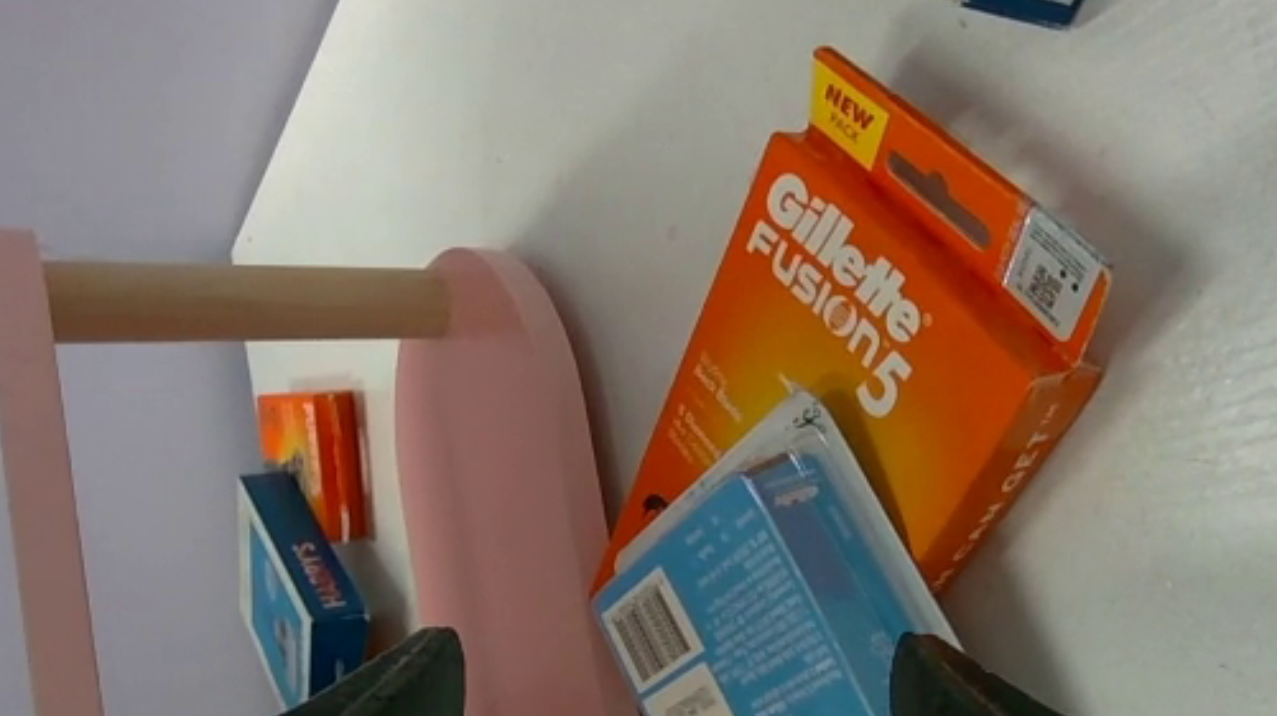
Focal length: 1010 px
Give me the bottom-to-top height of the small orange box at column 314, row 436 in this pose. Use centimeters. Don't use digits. Two centimetres.
